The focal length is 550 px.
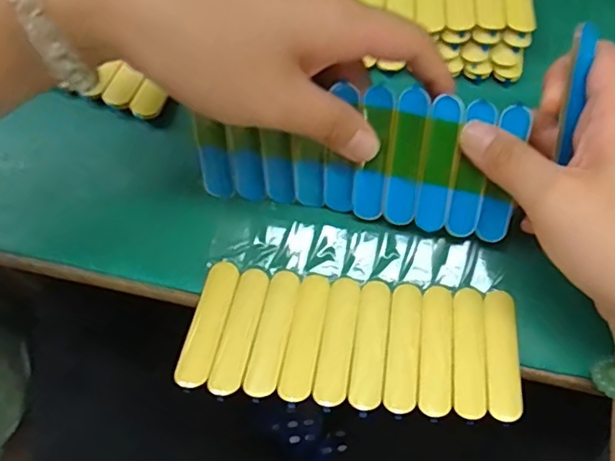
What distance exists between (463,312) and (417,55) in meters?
0.12

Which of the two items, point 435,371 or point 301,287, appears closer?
point 435,371

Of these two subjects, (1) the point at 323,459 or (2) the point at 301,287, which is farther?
(1) the point at 323,459

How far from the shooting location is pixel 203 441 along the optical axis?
433 millimetres

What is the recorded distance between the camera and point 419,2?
0.29 metres

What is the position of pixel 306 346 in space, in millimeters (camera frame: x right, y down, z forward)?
(1, 54, 251)

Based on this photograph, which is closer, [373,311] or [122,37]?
[122,37]

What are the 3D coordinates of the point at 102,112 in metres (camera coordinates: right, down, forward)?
(-0.104, -0.060, 0.309)

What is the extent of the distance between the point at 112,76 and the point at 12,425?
330mm

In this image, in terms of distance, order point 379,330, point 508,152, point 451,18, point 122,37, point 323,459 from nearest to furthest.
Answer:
1. point 122,37
2. point 508,152
3. point 379,330
4. point 451,18
5. point 323,459

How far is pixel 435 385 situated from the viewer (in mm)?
234

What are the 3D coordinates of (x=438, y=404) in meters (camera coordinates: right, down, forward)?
(0.058, 0.077, 0.229)

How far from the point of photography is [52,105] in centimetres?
31.4

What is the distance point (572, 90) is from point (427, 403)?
0.485 feet

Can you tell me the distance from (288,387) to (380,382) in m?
0.04

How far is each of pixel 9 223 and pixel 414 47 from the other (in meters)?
0.22

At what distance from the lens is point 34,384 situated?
47.9 centimetres

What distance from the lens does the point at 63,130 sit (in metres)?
0.31

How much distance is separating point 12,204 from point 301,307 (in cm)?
16.1

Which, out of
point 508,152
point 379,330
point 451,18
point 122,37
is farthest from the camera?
point 451,18

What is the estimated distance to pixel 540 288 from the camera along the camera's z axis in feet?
0.83

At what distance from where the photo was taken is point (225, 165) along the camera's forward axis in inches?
10.80

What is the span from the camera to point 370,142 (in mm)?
247
